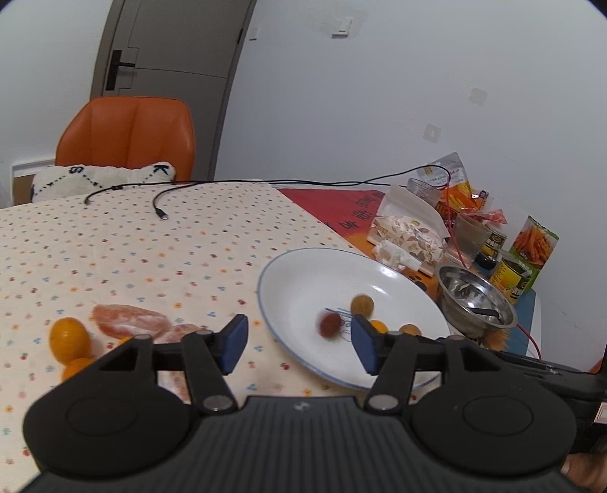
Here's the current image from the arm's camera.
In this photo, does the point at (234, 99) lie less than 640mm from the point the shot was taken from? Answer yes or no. No.
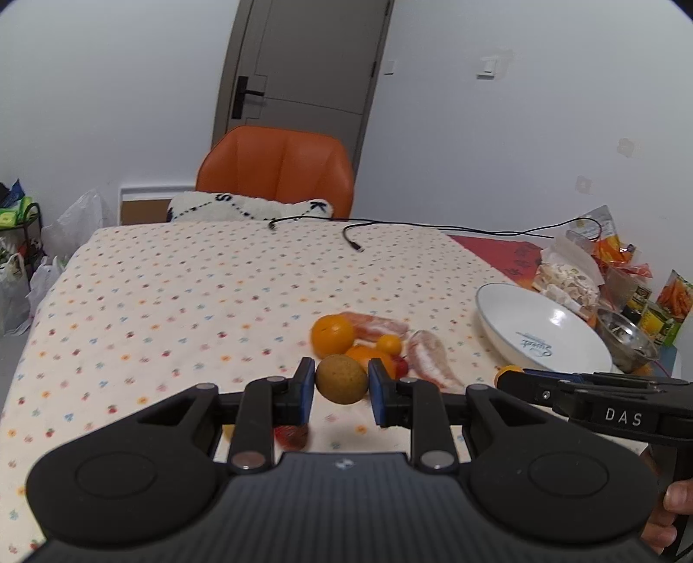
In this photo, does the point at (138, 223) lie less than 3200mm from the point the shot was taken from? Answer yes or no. Yes.
